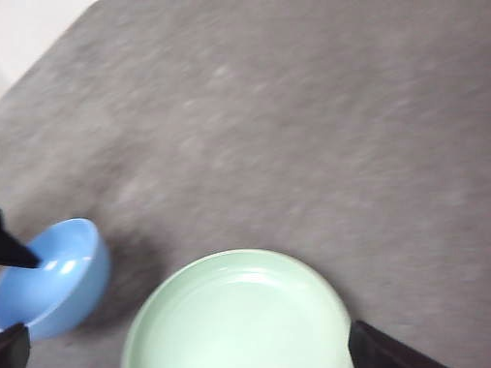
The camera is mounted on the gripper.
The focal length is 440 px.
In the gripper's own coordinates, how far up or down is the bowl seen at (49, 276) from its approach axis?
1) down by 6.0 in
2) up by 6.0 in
1
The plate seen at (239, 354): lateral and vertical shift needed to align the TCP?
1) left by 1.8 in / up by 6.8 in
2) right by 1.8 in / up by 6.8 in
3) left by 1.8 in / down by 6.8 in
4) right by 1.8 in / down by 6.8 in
4
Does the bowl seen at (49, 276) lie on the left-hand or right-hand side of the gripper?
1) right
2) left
2
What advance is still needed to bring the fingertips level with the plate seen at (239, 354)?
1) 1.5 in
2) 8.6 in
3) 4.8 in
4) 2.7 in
2
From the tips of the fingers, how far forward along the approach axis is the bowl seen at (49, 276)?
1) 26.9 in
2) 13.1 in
2
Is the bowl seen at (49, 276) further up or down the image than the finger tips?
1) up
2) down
1
